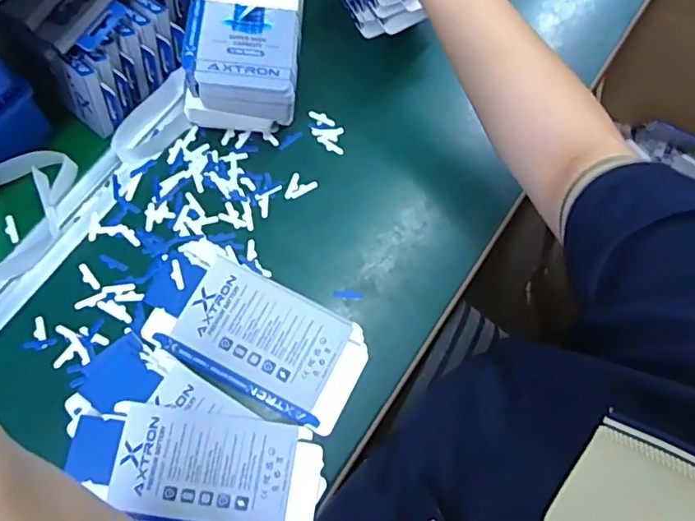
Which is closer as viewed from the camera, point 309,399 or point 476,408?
point 476,408

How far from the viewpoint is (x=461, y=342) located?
1.833ft

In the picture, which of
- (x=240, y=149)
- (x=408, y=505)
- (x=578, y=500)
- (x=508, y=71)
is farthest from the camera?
(x=240, y=149)

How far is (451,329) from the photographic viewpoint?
561mm

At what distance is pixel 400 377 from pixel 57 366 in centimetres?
28.0

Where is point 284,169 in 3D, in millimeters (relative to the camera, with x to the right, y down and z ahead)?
(-58, -85, 499)

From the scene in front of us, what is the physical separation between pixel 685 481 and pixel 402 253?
0.323 metres

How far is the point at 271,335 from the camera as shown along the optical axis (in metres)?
0.448

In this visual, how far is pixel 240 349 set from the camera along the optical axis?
444 millimetres

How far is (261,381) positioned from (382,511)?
0.504 feet

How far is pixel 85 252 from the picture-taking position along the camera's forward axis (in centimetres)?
46.6

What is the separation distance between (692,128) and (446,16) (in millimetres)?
1037

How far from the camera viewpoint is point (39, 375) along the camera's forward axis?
43.5cm

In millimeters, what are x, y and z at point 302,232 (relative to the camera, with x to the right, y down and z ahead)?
(-41, -26, 489)

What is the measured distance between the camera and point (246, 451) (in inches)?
16.46

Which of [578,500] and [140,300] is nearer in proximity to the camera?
[578,500]

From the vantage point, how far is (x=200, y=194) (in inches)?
19.20

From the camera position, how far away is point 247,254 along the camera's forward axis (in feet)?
1.555

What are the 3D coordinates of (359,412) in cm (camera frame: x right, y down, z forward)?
(1.0, 12.5, 43.8)

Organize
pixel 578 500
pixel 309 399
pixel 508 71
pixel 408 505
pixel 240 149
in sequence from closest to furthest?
pixel 578 500 → pixel 408 505 → pixel 508 71 → pixel 309 399 → pixel 240 149

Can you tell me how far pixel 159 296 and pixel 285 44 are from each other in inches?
9.33

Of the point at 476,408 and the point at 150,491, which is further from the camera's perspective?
the point at 150,491

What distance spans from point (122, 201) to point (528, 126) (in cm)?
35.0
